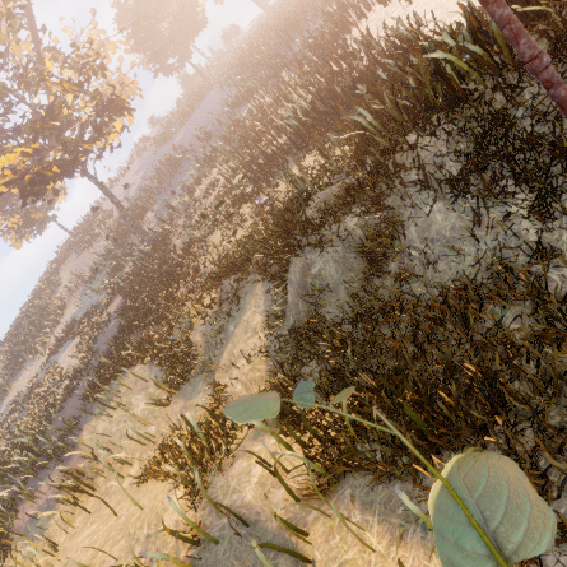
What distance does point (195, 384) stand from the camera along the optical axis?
11.3m

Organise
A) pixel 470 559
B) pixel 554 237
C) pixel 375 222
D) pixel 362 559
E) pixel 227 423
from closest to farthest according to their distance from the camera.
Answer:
1. pixel 470 559
2. pixel 362 559
3. pixel 554 237
4. pixel 375 222
5. pixel 227 423

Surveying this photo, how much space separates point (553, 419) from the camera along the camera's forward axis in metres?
3.59

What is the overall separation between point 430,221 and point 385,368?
233 cm

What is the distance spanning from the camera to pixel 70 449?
43.0ft

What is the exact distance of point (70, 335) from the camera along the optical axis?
2704cm

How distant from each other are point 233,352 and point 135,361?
5.78 m

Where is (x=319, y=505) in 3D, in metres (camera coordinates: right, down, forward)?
(0.45, 2.85, 5.19)

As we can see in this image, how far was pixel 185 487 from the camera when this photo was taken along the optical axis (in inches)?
269

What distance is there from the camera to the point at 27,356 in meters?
34.7

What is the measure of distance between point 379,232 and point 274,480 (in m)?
4.49

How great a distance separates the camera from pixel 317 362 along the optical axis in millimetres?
7754

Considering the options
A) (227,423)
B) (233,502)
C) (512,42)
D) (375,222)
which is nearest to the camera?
(512,42)

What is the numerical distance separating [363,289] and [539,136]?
3226 millimetres

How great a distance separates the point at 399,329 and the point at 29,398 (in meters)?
27.6

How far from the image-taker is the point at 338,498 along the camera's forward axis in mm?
4876

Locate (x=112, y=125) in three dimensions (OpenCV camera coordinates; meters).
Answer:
(-10.67, -9.81, 25.15)

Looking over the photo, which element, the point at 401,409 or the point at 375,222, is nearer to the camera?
the point at 401,409

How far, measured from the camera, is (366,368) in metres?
6.44

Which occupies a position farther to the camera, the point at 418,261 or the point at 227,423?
the point at 227,423

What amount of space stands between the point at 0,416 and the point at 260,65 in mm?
33312

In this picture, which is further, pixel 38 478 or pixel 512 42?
pixel 38 478

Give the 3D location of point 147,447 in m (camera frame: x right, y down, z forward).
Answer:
(-3.90, 4.69, 11.32)
